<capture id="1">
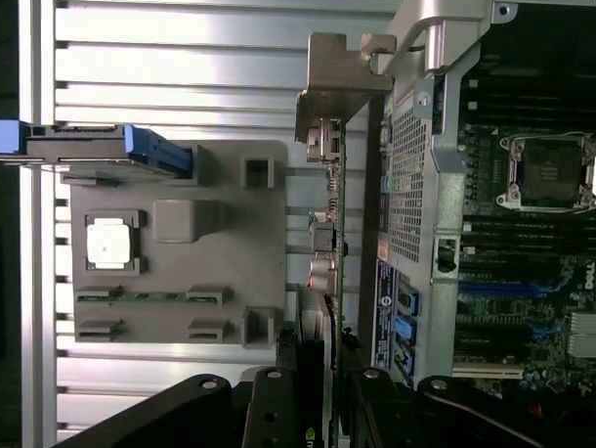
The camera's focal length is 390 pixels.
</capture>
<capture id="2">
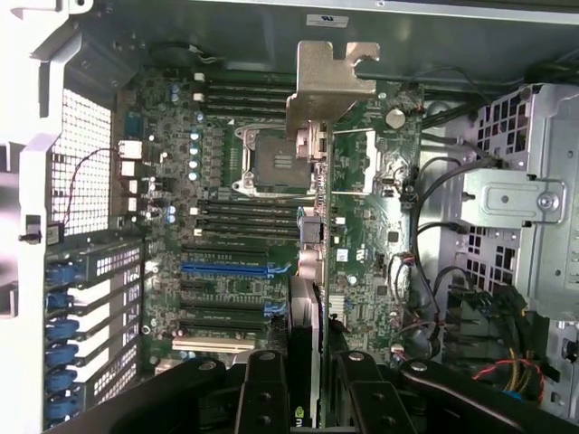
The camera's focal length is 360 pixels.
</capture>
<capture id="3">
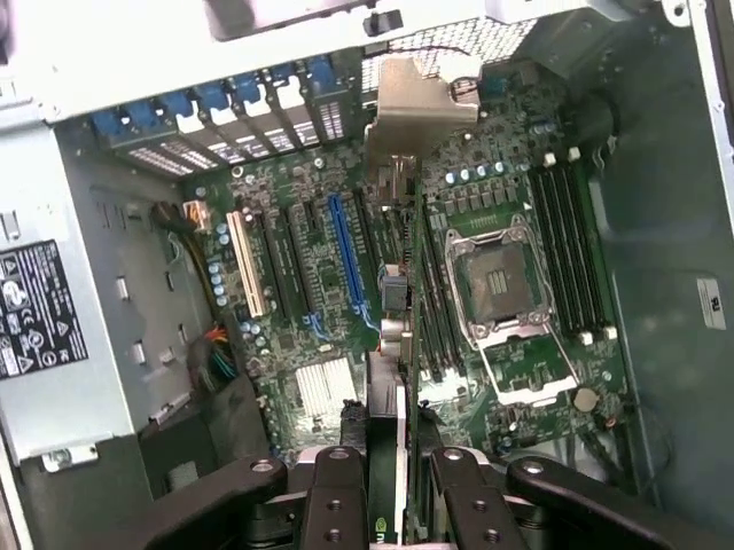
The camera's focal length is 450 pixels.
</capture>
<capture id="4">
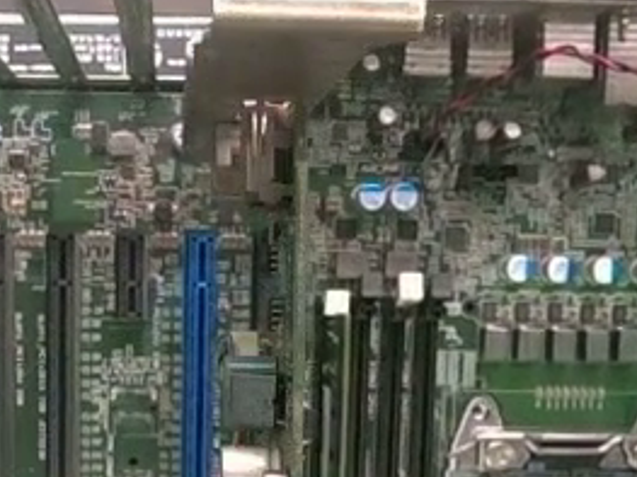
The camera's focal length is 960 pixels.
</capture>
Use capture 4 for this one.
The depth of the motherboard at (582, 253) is 306 mm.
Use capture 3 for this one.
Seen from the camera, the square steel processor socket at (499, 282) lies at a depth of 374 mm.
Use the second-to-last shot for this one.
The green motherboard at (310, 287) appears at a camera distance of 373 mm.
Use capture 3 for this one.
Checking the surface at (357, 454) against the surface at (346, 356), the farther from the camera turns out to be the surface at (346, 356).
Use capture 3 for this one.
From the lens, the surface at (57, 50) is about 378 mm away.
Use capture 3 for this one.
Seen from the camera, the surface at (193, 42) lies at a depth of 380 mm.
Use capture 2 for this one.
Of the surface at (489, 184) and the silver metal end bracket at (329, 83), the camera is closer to the silver metal end bracket at (329, 83).
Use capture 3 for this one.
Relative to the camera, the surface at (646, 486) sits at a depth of 379 mm.
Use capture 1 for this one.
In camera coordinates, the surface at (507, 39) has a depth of 285 mm.
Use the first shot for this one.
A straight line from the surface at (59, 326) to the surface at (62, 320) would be 6 mm long.
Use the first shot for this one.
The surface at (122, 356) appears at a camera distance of 402 mm.
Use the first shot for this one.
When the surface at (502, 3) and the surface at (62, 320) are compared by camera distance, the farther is the surface at (62, 320).
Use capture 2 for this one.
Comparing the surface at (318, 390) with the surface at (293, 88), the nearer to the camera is the surface at (318, 390).
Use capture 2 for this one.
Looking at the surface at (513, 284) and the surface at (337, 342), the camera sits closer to the surface at (337, 342).
